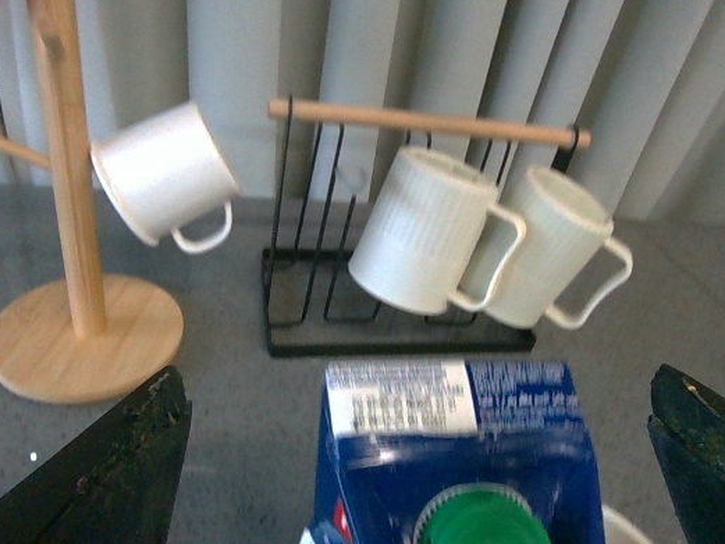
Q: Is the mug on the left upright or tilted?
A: Tilted on its side
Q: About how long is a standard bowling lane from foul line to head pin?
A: It is about 18 metres (60 feet) long.
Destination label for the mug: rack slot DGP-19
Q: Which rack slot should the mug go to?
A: DGP-19
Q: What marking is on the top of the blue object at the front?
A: A pale, whitish rectangular patch
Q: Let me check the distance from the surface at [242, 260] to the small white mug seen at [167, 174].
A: Roughly 8.3 inches in a straight line.
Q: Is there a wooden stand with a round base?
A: Yes, there is a wooden stand with a round base on the left.
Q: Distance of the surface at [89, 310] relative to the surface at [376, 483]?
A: Somewhere around 12.1 inches.
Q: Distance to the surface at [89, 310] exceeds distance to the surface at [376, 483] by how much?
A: Approximately 9.4 inches.
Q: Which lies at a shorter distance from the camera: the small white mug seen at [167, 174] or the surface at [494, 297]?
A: That's the small white mug seen at [167, 174].
